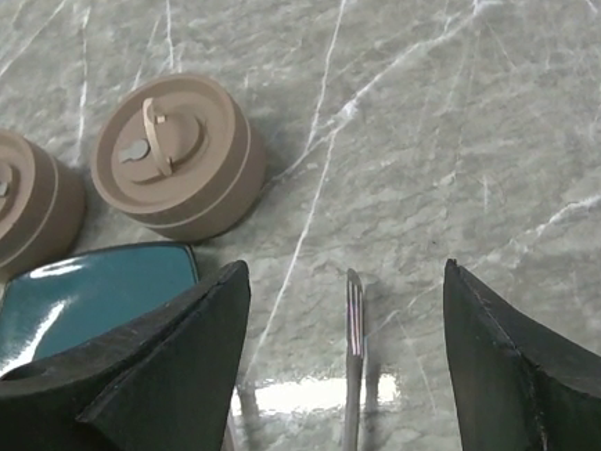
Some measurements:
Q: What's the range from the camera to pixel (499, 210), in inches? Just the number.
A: 13.9
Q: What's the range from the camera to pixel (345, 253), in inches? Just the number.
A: 15.1
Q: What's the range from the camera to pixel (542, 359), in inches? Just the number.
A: 3.1
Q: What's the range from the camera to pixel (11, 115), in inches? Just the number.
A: 23.1
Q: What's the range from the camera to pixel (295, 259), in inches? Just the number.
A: 15.6
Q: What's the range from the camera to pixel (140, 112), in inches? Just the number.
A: 16.8
